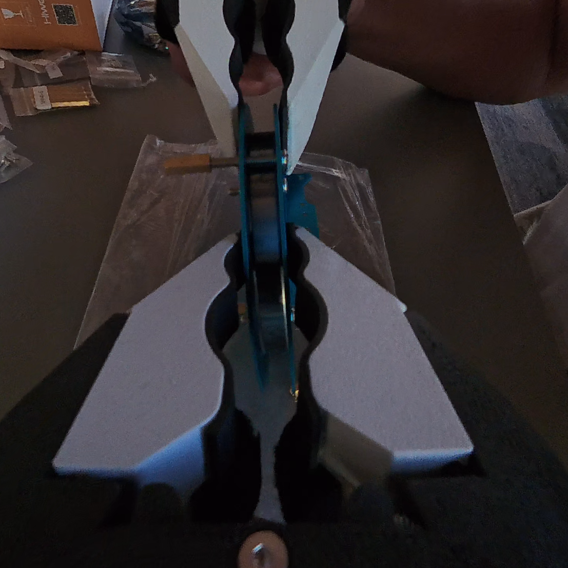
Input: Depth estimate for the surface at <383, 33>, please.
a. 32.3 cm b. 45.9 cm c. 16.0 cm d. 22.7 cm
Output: a
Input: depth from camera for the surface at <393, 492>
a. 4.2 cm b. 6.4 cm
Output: b
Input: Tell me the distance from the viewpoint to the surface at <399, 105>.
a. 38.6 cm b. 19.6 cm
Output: a
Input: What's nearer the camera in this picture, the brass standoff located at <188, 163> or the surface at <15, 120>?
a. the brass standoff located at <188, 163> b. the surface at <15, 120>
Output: a
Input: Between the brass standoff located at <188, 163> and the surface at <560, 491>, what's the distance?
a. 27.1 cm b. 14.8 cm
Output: b
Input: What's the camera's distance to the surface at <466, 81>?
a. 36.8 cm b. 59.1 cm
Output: a
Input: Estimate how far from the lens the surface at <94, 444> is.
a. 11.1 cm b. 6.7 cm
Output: b
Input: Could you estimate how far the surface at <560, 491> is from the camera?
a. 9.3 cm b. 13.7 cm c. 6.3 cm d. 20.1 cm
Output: c
